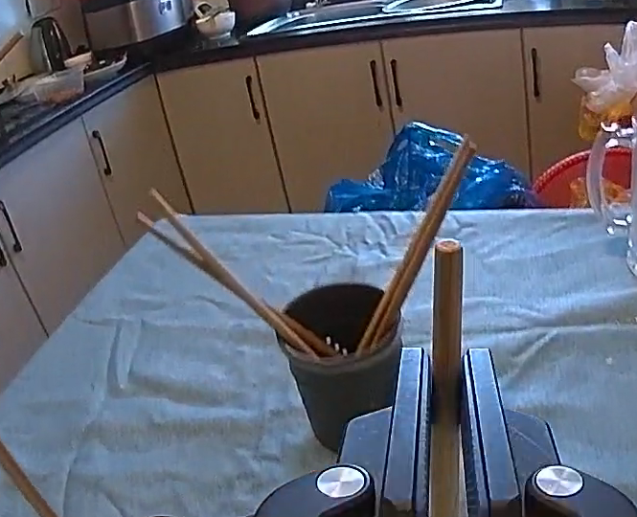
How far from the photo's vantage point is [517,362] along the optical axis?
0.44 metres

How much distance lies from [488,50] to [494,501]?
1.48m

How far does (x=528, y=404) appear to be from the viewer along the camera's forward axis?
403mm

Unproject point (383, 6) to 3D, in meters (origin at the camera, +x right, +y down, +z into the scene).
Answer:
(0.182, -0.778, 1.695)

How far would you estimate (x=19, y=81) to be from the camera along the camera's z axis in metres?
1.69

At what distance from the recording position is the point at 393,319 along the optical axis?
0.36m

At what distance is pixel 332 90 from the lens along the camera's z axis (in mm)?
1569

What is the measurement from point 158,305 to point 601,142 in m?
0.48

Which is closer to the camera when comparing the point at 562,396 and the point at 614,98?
the point at 562,396

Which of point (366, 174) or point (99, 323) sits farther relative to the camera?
point (366, 174)

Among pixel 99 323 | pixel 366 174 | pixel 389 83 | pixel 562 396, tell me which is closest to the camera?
pixel 562 396

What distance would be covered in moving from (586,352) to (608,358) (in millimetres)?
19

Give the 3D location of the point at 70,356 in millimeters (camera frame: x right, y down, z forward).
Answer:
(-261, 103, 570)

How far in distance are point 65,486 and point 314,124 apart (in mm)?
1356

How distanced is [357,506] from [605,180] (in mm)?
1010

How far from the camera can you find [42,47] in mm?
1755

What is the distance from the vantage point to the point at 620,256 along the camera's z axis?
0.53 meters

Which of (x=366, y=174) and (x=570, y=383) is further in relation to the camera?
(x=366, y=174)

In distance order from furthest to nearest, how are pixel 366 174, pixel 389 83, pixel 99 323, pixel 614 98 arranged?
1. pixel 366 174
2. pixel 389 83
3. pixel 614 98
4. pixel 99 323

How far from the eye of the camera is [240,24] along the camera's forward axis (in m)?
1.84

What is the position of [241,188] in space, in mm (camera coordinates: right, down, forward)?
(-244, -217, 1836)

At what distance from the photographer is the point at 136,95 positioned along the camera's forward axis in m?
1.64

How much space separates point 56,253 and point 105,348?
2.975 feet
